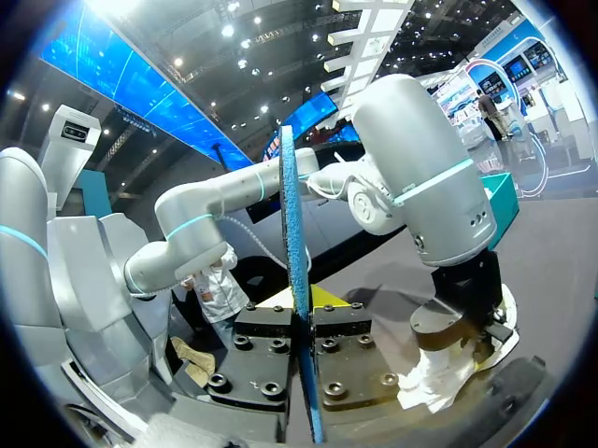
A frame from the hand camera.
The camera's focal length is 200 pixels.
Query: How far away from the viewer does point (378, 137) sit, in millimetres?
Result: 171 mm
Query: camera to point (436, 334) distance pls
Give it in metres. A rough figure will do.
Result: 0.13 m
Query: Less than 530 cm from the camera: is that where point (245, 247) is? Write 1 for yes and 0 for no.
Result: 1
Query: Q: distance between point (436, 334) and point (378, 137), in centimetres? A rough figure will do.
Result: 20 cm
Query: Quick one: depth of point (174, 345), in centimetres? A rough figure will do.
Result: 138 cm
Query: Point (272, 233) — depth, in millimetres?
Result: 2691 mm
